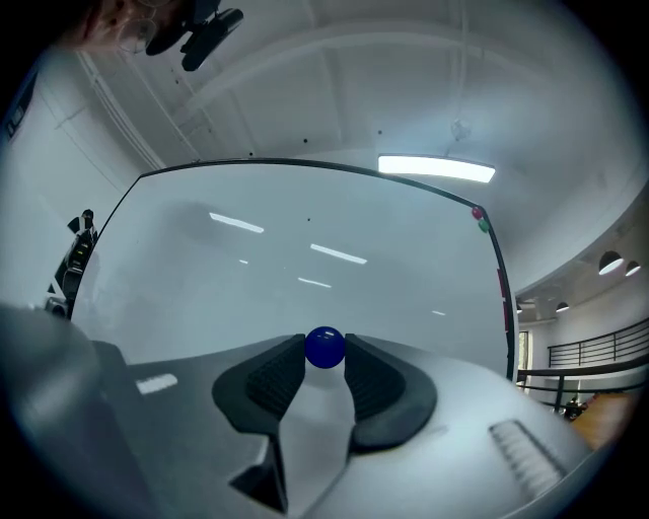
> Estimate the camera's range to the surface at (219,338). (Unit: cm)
15.2 cm
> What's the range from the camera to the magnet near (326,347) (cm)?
10.5 cm
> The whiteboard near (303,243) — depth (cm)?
21.0 cm
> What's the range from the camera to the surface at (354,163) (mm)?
1793 mm
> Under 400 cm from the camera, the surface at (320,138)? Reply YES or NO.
YES
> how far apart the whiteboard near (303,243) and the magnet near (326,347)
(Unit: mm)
140 mm
